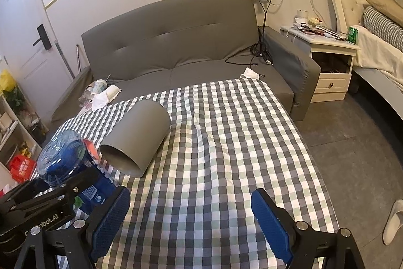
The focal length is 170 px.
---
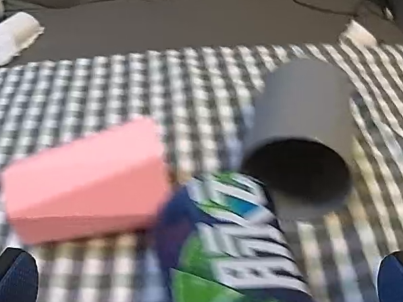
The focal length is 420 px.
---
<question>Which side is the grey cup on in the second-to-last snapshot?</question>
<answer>left</answer>
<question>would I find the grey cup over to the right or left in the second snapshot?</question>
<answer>right</answer>
